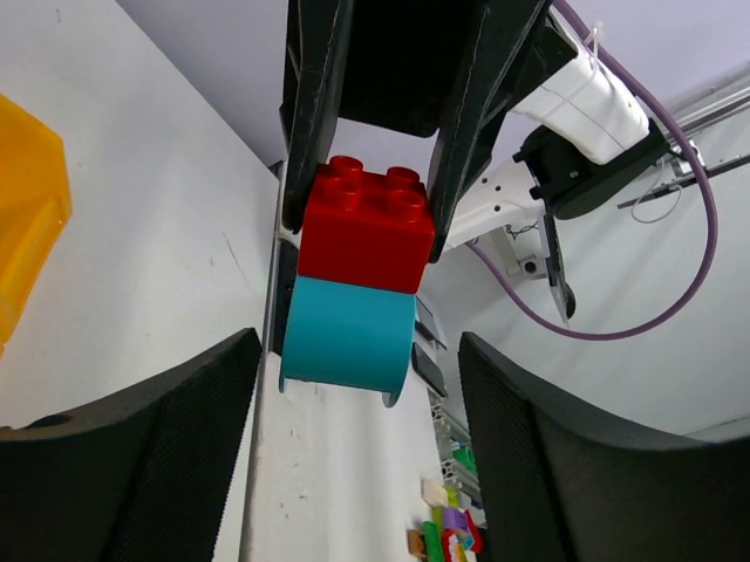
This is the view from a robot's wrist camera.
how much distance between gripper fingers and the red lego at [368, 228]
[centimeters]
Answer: Roughly 5.0 centimeters.
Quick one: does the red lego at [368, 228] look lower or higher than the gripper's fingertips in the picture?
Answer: Higher.
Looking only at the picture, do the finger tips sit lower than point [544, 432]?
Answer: No.
